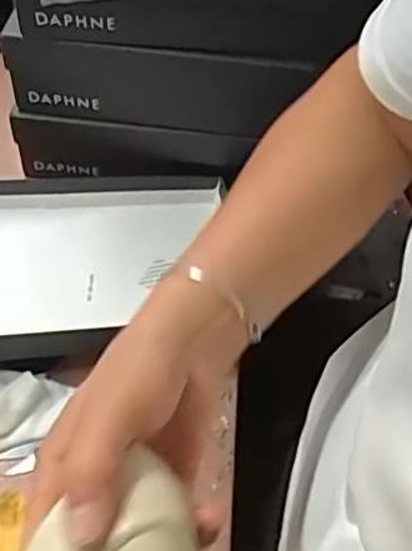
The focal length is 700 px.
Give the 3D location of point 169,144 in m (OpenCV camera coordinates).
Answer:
(-0.038, -0.136, 0.712)

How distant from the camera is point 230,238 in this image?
38.7 centimetres

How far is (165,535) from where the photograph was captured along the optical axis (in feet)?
0.948

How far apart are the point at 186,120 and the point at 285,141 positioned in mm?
293

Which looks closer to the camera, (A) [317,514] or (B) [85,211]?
(A) [317,514]

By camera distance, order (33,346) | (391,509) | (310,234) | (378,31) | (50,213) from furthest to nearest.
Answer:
(50,213), (33,346), (310,234), (378,31), (391,509)

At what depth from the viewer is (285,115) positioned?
416mm

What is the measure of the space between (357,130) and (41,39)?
1.200 feet

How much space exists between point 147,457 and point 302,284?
138mm

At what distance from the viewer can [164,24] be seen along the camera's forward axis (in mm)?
601

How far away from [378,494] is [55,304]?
480 millimetres

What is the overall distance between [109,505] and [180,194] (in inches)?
19.52

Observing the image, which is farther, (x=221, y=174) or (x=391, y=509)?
(x=221, y=174)

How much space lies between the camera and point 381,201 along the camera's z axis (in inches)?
15.87

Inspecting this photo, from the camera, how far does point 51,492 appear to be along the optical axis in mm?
313

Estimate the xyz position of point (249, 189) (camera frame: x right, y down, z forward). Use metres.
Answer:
(0.025, -0.050, 0.399)

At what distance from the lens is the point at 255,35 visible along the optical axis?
1.977 ft

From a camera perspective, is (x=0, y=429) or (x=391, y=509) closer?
(x=391, y=509)

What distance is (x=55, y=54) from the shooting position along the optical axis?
640 millimetres

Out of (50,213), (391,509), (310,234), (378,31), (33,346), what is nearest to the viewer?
(391,509)

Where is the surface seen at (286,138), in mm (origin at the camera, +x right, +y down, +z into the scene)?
(48, -81, 408)

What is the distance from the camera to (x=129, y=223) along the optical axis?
745mm

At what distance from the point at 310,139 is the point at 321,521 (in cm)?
20.9
